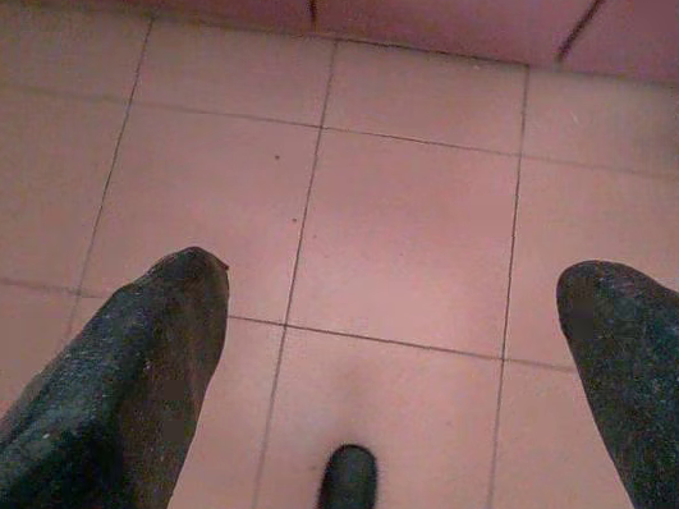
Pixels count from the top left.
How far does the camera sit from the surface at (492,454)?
66.5cm

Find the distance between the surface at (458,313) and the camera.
70.5cm

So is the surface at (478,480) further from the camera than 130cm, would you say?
no

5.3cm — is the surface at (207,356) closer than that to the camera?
no

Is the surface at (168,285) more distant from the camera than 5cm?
yes

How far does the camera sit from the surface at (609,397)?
8.1cm

